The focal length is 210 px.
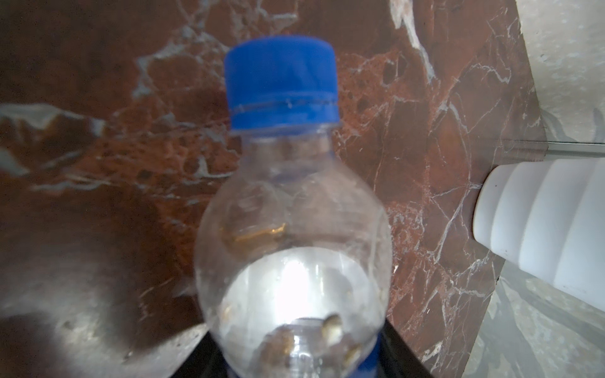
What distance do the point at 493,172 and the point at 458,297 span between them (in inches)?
5.95

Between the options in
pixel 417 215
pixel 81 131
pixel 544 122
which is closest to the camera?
pixel 81 131

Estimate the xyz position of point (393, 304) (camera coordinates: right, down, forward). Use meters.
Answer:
(0.078, 0.092, 0.180)

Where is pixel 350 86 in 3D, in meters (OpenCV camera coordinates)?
(0.025, -0.048, 0.108)

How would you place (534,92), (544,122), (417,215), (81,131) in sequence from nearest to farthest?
(81,131)
(417,215)
(534,92)
(544,122)

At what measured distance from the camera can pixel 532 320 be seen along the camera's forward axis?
0.364 metres

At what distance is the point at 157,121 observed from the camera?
0.069 meters

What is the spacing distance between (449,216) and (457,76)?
4.57 inches

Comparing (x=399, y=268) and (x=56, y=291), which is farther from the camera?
(x=399, y=268)

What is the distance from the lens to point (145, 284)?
0.076 meters

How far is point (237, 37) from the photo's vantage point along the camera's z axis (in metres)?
0.076

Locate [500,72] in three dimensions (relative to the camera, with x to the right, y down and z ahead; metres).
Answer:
(0.189, -0.102, 0.200)

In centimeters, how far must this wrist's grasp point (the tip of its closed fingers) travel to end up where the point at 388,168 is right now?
9.6

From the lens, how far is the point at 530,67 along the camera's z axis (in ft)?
0.807

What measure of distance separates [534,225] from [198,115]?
0.275m

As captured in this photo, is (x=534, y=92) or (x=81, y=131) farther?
(x=534, y=92)

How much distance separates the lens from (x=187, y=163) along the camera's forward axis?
76 mm

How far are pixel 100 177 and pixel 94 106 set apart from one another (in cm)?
1.9

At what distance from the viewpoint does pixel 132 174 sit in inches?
2.68

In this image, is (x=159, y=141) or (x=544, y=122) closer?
(x=159, y=141)

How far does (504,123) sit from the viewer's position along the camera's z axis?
23.1 cm

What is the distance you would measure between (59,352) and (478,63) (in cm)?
28.6

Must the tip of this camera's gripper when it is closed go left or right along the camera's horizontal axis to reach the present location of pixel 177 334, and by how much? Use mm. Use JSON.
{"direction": "left", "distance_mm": 50}

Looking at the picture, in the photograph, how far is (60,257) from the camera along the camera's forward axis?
0.063 metres

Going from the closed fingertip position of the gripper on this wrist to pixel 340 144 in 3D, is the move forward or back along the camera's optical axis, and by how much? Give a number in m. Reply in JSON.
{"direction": "forward", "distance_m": 0.018}

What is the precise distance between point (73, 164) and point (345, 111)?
105 millimetres

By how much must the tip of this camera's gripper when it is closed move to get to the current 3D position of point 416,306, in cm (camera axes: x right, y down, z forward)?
(11.3, 5.6, 11.2)
